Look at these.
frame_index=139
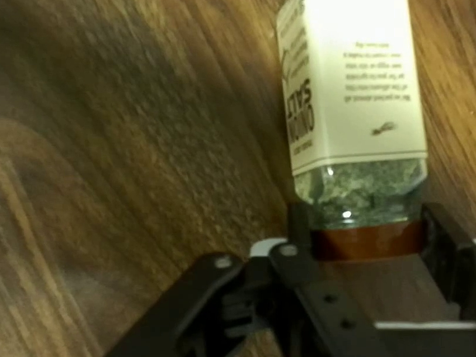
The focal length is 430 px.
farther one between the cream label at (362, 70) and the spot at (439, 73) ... the spot at (439, 73)
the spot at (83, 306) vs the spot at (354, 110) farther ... the spot at (83, 306)
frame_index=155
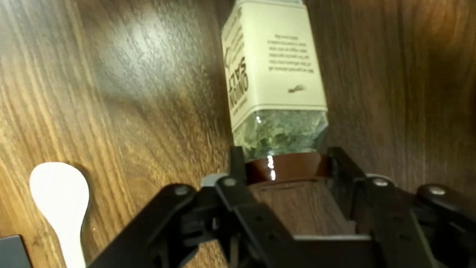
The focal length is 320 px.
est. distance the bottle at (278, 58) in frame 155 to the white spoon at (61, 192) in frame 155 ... 172 millimetres
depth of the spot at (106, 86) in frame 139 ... 173 millimetres
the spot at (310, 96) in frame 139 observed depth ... 145 millimetres
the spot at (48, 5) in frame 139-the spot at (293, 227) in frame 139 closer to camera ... the spot at (293, 227) in frame 139
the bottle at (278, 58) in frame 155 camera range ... 159 millimetres
